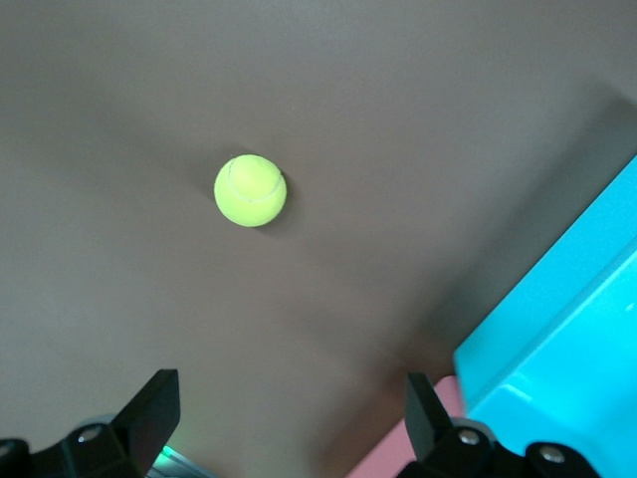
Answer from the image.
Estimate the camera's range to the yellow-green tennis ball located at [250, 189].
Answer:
34.7 cm.
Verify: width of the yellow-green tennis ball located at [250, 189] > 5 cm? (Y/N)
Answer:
Y.
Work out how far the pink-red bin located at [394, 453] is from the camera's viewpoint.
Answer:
42.5 cm.
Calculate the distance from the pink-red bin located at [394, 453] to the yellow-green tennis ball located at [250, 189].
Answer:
32.7 cm.
